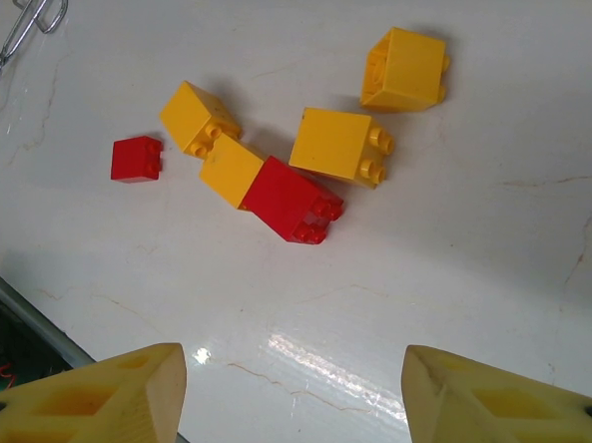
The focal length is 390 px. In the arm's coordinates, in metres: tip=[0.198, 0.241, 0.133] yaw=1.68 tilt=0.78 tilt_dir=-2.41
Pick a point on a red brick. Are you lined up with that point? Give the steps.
Red brick: at (286, 198)
Going straight down, the gripper lands at: (412, 319)
Gap right in the picture: about -0.056 m
Gap up in the picture: about 0.062 m
Picture right, in the arm's axes = (cos(yaw), sin(yaw)) = (cos(1.68), sin(1.68)) = (-0.109, 0.994)
Picture up, in the arm's axes = (-sin(yaw), cos(yaw)) = (-0.994, -0.109)
Move = gap right * picture right + gap up * picture up = -0.056 * (-0.109, 0.994) + 0.062 * (-0.994, -0.109) = (-0.056, -0.062) m
New position = tip + move = (0.198, 0.241) + (-0.056, -0.062) = (0.142, 0.179) m
Length of the move = sqrt((-0.056)^2 + (-0.062)^2) = 0.084 m
Lined up (within 0.02 m)? 0.084 >= 0.02, so no
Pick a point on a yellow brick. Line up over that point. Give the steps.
Yellow brick: at (228, 170)
Going straight down, the gripper lands at: (412, 319)
Gap right in the picture: about -0.095 m
Gap up in the picture: about 0.083 m
Picture right, in the arm's axes = (cos(yaw), sin(yaw)) = (cos(1.68), sin(1.68)) = (-0.109, 0.994)
Picture up, in the arm's axes = (-sin(yaw), cos(yaw)) = (-0.994, -0.109)
Move = gap right * picture right + gap up * picture up = -0.095 * (-0.109, 0.994) + 0.083 * (-0.994, -0.109) = (-0.072, -0.103) m
New position = tip + move = (0.198, 0.241) + (-0.072, -0.103) = (0.126, 0.138) m
Length of the move = sqrt((-0.072)^2 + (-0.103)^2) = 0.126 m
Lined up before moving (within 0.02 m)? 0.126 >= 0.02, so no
